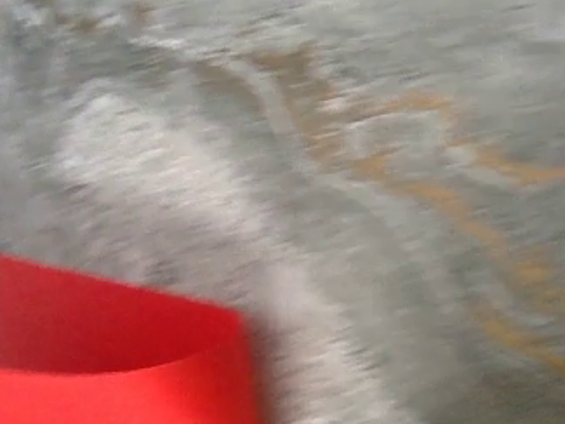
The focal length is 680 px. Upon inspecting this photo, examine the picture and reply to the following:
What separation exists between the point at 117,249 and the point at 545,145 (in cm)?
8.7

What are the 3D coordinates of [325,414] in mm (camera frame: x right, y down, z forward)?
(7, 33, 108)

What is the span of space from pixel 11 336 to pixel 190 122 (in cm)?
7.5

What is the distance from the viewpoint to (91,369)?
14.4 cm

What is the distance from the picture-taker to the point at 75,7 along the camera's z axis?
0.145m

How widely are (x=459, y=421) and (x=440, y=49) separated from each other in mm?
53

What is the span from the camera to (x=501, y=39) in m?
0.090

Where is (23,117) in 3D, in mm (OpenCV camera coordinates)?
(-57, -21, 157)

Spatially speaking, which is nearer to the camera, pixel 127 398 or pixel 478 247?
pixel 478 247

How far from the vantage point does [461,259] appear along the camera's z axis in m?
0.093

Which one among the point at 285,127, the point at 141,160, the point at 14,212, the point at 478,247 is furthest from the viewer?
the point at 14,212

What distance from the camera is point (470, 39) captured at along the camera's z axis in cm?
9.2

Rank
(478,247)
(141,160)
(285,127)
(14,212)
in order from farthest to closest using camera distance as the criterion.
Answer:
1. (14,212)
2. (141,160)
3. (285,127)
4. (478,247)

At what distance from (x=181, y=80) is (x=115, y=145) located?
2.2cm

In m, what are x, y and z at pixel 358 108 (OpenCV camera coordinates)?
(0.012, -0.016, 0.103)

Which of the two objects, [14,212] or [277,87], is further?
[14,212]

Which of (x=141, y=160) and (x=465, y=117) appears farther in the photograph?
(x=141, y=160)

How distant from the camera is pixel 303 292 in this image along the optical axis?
110mm

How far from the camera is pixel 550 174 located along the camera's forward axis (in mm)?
85

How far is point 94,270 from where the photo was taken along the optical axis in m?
0.143

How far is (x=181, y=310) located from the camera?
12.7cm

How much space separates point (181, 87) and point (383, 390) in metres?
0.065
